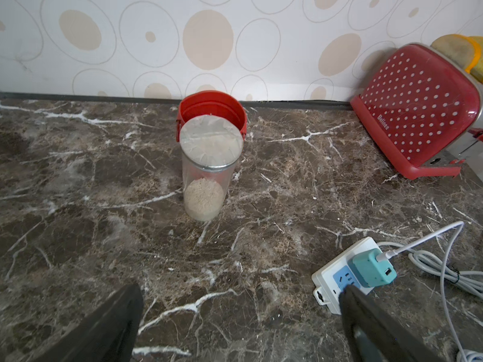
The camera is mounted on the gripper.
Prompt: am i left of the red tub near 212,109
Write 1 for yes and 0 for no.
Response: 0

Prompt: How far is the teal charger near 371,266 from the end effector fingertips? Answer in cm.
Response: About 26.8 centimeters straight-line.

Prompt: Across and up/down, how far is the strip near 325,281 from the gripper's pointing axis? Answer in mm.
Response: The gripper should go 127 millimeters right and 171 millimeters down.

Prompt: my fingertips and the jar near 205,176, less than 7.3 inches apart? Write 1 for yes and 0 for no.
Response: 1

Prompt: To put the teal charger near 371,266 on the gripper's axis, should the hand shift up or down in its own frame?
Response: Shift down.

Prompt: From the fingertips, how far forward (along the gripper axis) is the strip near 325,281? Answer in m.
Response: Estimated 0.140 meters.

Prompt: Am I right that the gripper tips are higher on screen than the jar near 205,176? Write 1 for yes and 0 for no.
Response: 0.

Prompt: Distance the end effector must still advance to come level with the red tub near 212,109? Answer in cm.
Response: Looks like 28.3 centimeters.

